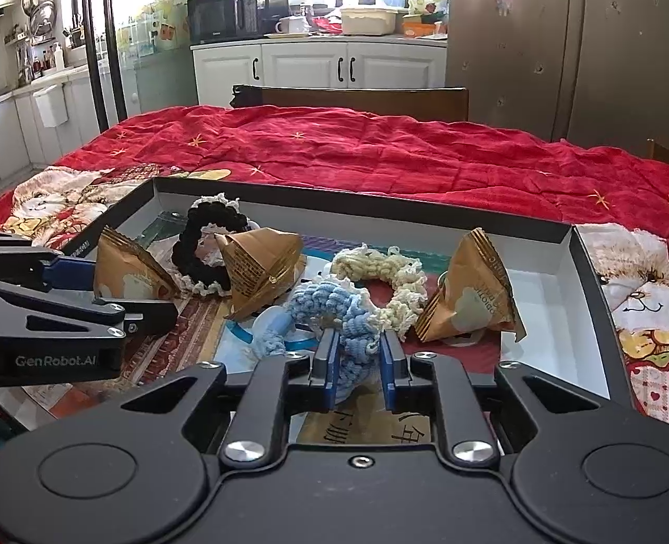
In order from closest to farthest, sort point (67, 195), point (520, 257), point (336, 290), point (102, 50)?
1. point (336, 290)
2. point (520, 257)
3. point (67, 195)
4. point (102, 50)

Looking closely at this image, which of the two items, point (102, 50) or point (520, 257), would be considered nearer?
point (520, 257)

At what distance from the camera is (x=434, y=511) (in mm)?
45

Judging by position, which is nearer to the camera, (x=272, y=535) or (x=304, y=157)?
(x=272, y=535)

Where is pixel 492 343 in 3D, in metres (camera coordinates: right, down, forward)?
(0.081, 0.038, 0.188)

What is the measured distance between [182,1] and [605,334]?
2401 millimetres

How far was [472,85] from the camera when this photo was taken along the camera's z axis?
112.0 centimetres

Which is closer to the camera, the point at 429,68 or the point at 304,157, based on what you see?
the point at 304,157

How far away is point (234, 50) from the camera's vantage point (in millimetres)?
1690

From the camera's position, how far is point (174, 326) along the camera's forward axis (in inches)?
7.44

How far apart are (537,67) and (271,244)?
122.4 cm

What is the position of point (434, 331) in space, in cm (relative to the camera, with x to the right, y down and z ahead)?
(4.8, 3.0, 18.5)

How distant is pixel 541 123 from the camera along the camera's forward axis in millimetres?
1094

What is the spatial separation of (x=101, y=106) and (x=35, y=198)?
4.935ft

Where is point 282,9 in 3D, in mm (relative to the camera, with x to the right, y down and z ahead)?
(-300, -1368, 1704)

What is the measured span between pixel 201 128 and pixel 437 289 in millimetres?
412

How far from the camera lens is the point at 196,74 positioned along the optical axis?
184.6 cm

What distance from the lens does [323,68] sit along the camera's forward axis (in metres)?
1.61

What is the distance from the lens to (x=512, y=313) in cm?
17.5

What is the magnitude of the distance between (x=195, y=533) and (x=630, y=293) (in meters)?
0.28

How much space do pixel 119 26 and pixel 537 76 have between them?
1.86 m

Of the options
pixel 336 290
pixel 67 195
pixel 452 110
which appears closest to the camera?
pixel 336 290

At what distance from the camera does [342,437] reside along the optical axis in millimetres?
155
